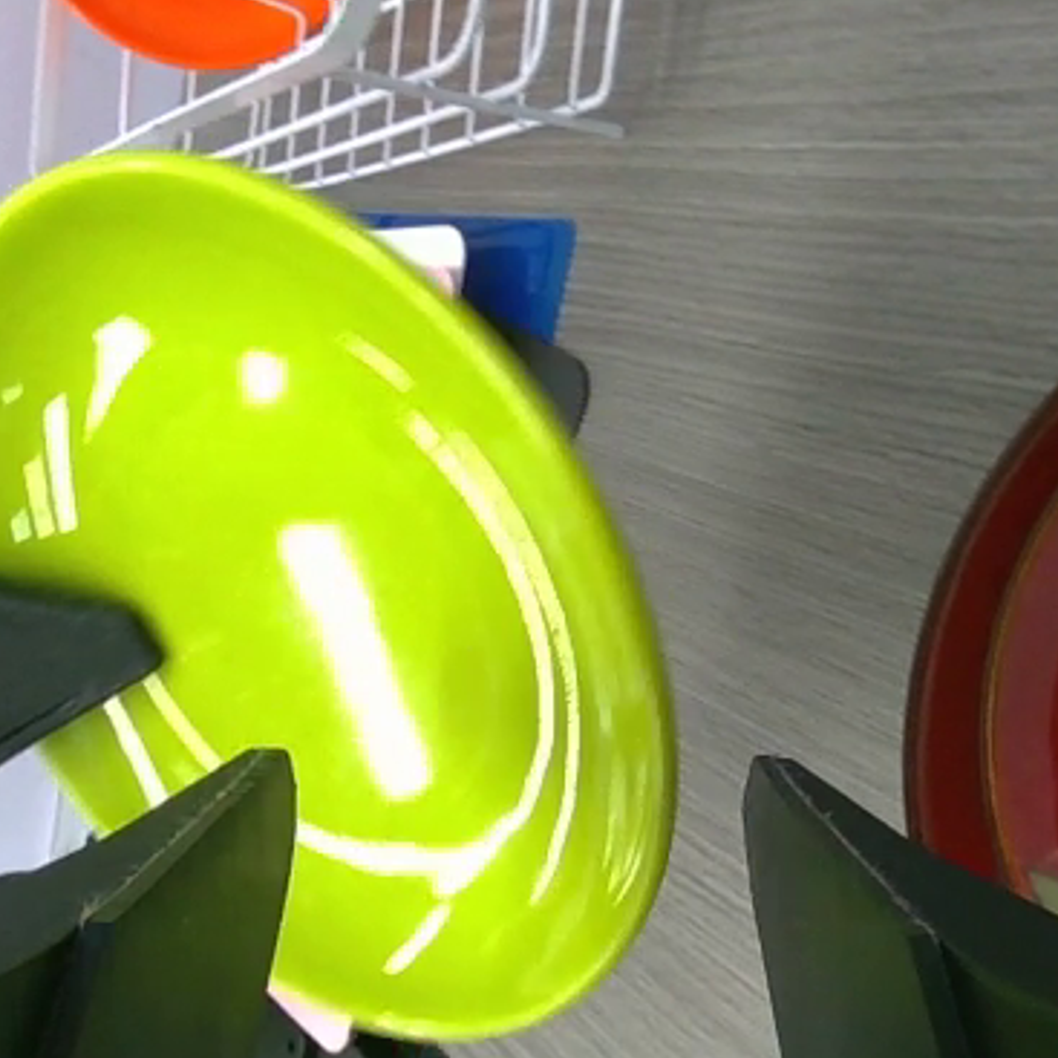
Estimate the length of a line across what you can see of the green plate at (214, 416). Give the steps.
Physical size ≈ 14.3 cm
Opposite edges: (68, 169), (540, 1018)
Apparent size = sqrt((540 - 68)^2 + (1018 - 169)^2) = 971 px
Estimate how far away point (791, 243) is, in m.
0.304
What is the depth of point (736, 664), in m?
0.316
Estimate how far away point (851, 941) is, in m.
0.102
